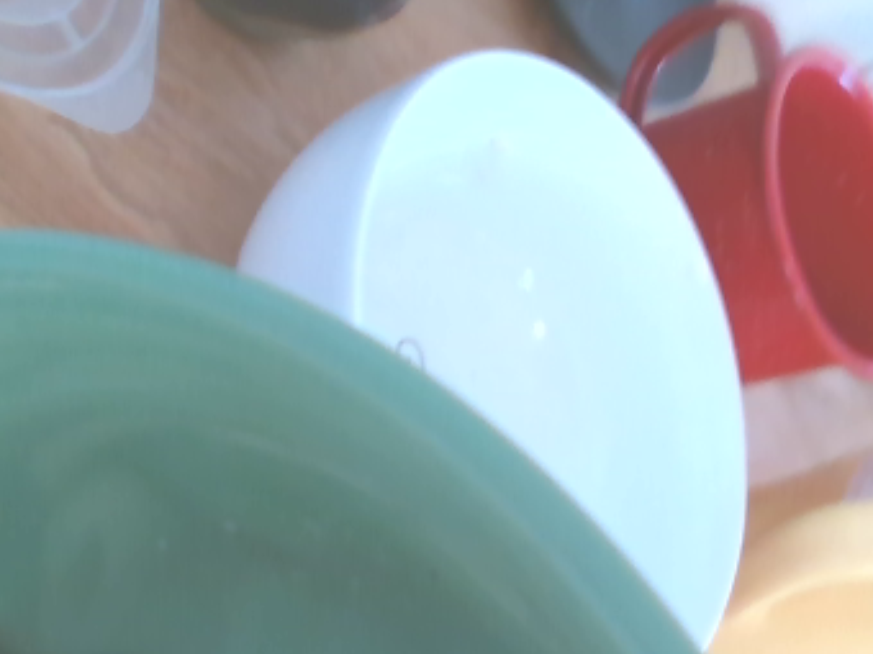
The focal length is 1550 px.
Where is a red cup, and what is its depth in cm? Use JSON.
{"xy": [810, 214], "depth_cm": 46.0}
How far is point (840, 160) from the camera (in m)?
0.46
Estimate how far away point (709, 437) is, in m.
0.37
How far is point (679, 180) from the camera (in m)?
0.40
